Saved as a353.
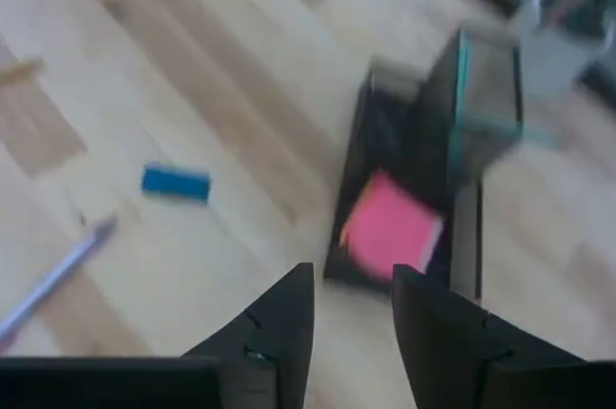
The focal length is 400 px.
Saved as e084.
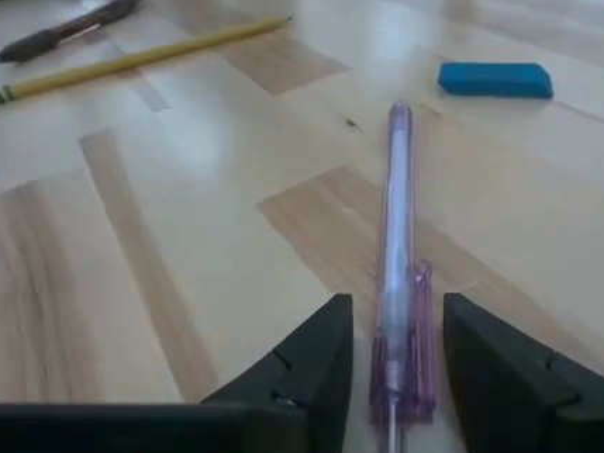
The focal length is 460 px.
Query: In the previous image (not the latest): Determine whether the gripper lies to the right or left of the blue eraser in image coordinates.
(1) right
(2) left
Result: (1) right
